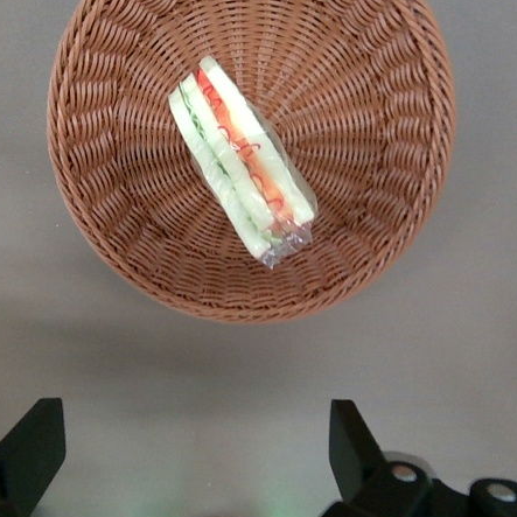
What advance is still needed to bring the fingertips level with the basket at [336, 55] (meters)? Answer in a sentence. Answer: Depth-wise, along the approach, the basket lies in front of the fingers by 0.205 m.
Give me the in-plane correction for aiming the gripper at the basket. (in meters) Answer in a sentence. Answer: For a straight-on approach to the basket, shift the end effector 0.090 m to the right and 0.174 m up.
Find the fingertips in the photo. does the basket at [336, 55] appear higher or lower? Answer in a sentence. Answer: The basket at [336, 55] is higher in the photo.
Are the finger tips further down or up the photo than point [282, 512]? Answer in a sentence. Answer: In the photo, the finger tips appear further up.
